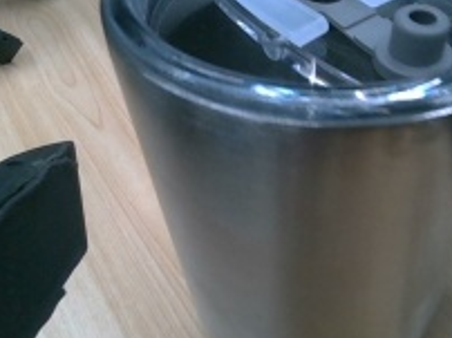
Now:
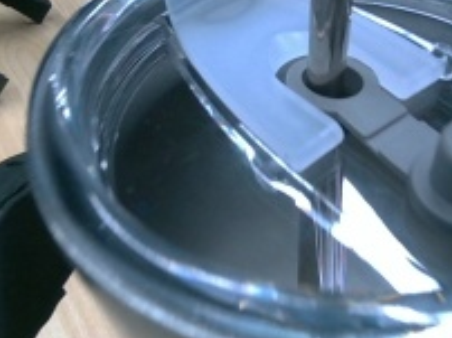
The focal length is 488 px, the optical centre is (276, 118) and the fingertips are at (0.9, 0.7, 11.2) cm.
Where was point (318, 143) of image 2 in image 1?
[310, 29]
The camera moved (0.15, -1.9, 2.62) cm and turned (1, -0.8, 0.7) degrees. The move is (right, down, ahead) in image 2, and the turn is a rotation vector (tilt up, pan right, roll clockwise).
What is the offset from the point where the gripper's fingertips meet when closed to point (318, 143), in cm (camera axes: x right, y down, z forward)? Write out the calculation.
Same point in image 1: (310, 29)
Lens distortion: small
With the camera's turn undone = (310, 29) rotated by (-1, 0.8, -0.7) degrees = (316, 37)
Disparity in y = 37 - 143 = -106 px
Pixels from centre = 37 - 118 = -81 px
Depth = (focal length * move down - pixels from centre * move ahead) / disparity = (488 * (-1.9) - (-81) * 2.62) / (-106) = (-927.2 - (-212.22)) / (-106) = -714.98 / (-106) = 6.7 cm
Right of the camera = (x - centre x) * depth / focal length = (318 - 276) * 6.7 / 488 = 0.6 cm
Down from the camera = (y - centre y) * depth / focal length = (143 - 118) * 6.7 / 488 = 0.3 cm
From the fingertips = (right, down, depth) - fingertips = (0.6, 0.3, 6.7) - (0.9, 0.7, 11.2) = (-0.3, -0.4, -4.5) cm
Between the fingers? maybe
